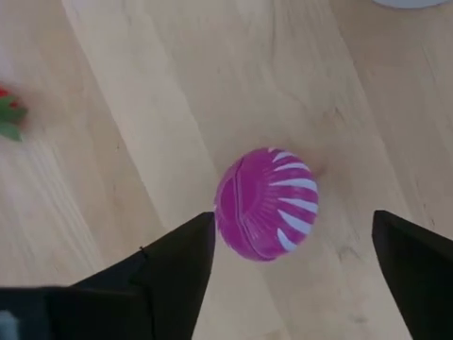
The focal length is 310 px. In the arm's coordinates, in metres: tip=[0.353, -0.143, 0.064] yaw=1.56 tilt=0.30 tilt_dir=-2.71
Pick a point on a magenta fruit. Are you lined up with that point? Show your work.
Magenta fruit: pixel (267, 216)
Where the gripper would land: (295, 208)
Error right in the image: about -0.012 m
Error up in the image: about -0.004 m
Image right, in the arm's axes = (cos(yaw), sin(yaw)) = (cos(1.56), sin(1.56)) = (0.011, 1.000)
Image up, in the arm's axes = (-sin(yaw), cos(yaw)) = (-1.000, 0.011)
Move = error right * image right + error up * image up = -0.012 * (0.011, 1.000) + (-0.004) * (-1.000, 0.011) = (0.004, -0.012) m
Target = tip + move = (0.353, -0.143) + (0.004, -0.012) = (0.357, -0.155) m
Length of the move = sqrt(0.004^2 + (-0.012)^2) = 0.013 m
Lined up (within 0.02 m)? 0.013 < 0.02, so yes
